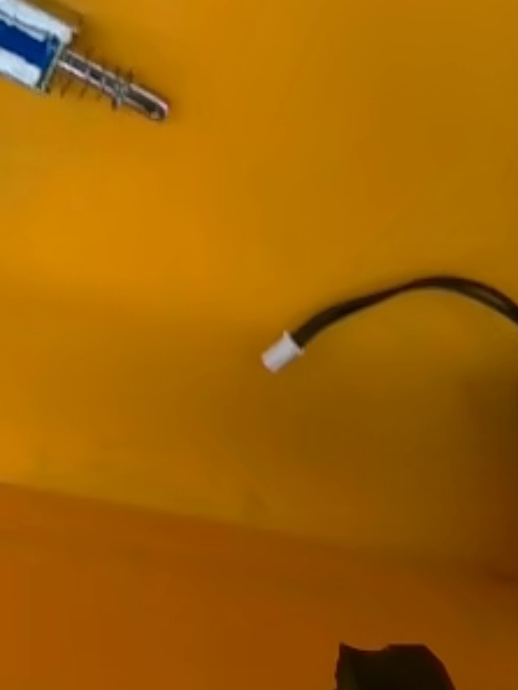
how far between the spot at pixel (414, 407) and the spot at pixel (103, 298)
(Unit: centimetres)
7.6 centimetres
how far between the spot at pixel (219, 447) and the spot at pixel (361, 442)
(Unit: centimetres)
3.3 centimetres
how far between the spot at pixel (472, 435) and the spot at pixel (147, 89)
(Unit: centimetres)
11.0 centimetres
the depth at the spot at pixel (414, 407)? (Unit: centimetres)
21.8 centimetres
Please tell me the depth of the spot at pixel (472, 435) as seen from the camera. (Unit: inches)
8.7 inches
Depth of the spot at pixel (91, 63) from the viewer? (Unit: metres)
0.169 metres
